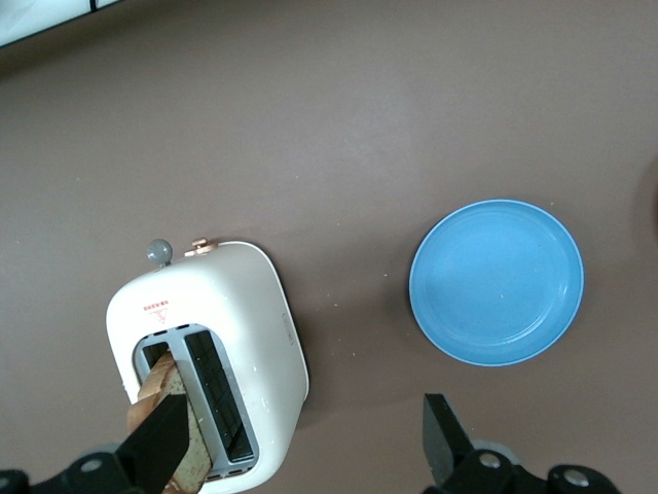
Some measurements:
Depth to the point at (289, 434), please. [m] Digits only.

0.385

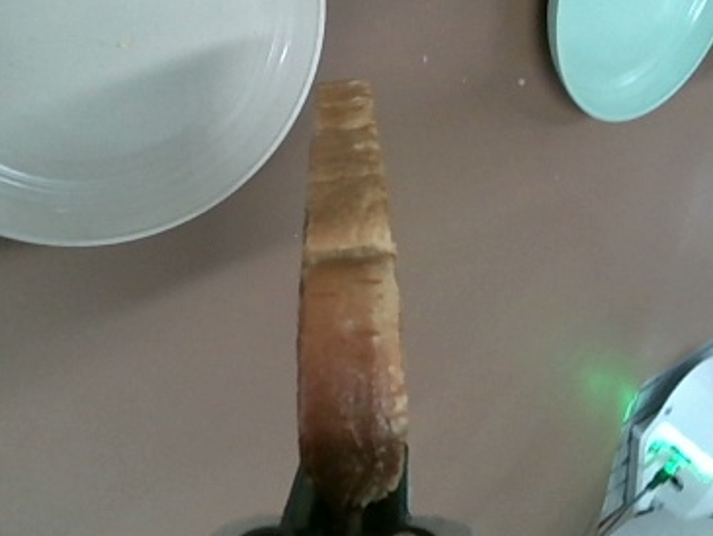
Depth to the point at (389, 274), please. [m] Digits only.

0.139

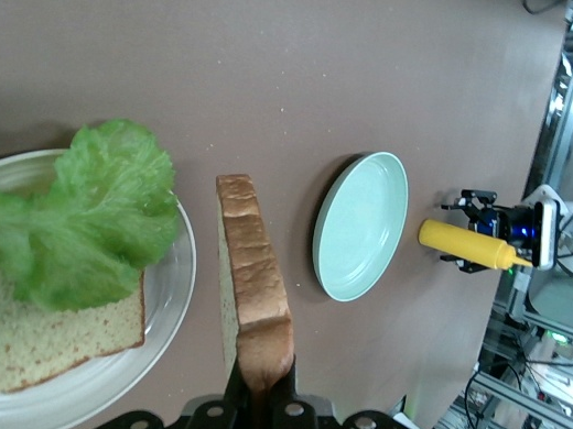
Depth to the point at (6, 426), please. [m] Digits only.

0.282

